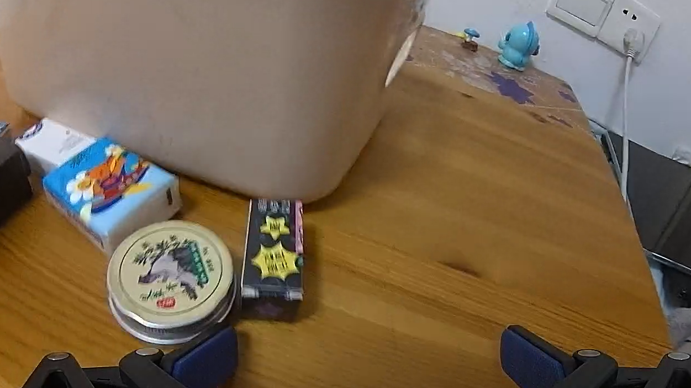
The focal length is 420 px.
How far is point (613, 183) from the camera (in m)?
0.35
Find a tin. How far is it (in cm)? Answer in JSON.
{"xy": [170, 280], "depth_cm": 14.5}
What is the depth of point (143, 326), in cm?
13.1
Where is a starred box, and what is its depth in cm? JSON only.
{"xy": [274, 258], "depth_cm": 16.3}
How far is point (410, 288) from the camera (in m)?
0.20
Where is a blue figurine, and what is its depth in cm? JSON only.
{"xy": [518, 45], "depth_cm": 48.9}
